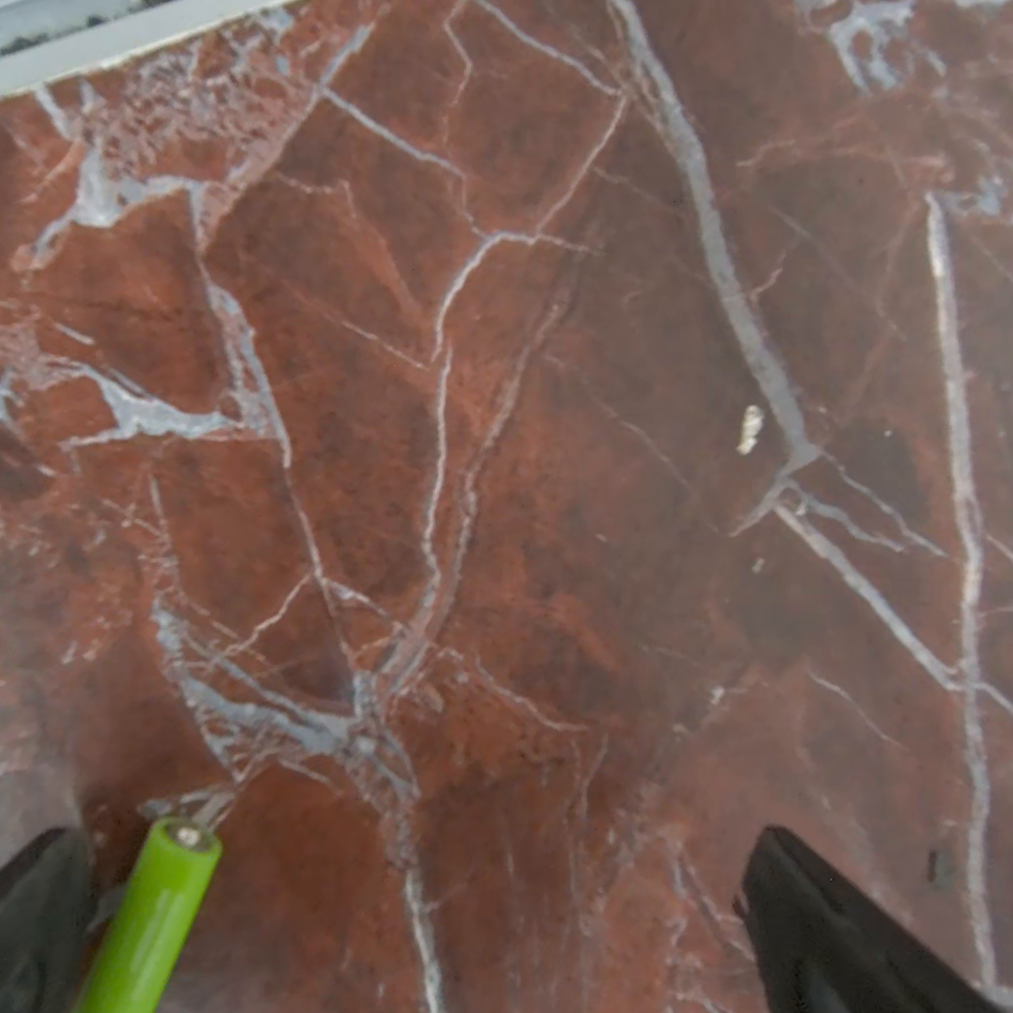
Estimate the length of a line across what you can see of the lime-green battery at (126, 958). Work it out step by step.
Physical span: about 1.0 cm
Edges: (100, 947), (169, 976)
Span in pixels = sqrt((169 - 100)^2 + (976 - 947)^2) = 75 px
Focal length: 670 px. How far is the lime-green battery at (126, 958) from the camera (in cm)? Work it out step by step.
Depth = focal length * physical span / span in pixels = 670 * 1.0 / 75 = 8.9 cm
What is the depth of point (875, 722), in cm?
12.5
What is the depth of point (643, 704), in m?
0.117
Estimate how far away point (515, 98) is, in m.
0.122
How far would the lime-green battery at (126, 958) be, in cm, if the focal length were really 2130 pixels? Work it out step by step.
Depth = focal length * physical span / span in pixels = 2130 * 1.0 / 75 = 28.4 cm
